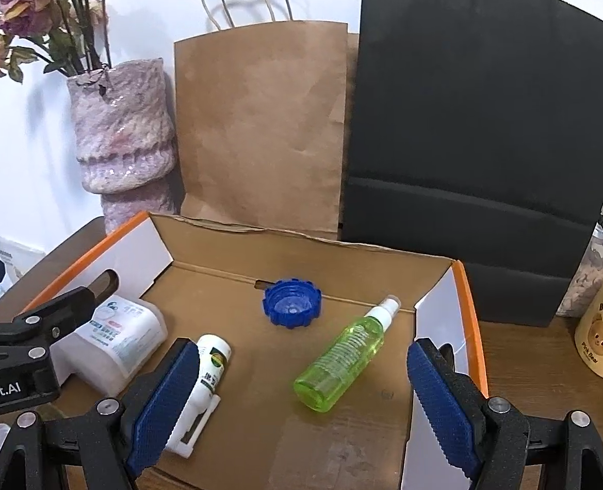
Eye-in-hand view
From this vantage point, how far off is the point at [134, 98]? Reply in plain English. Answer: From the lens, the point at [134, 98] is about 10.9 inches away.
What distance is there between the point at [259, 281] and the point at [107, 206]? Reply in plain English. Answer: Measured point to point, the point at [259, 281] and the point at [107, 206] are 8.6 inches apart.
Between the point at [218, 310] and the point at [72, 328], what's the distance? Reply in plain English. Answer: The vector from the point at [218, 310] to the point at [72, 328] has a length of 7.1 inches.
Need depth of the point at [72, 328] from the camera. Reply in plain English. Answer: The point at [72, 328] lies at roughly 4.6 inches from the camera.
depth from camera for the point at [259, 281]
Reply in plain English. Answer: The point at [259, 281] has a depth from the camera of 13.0 inches.
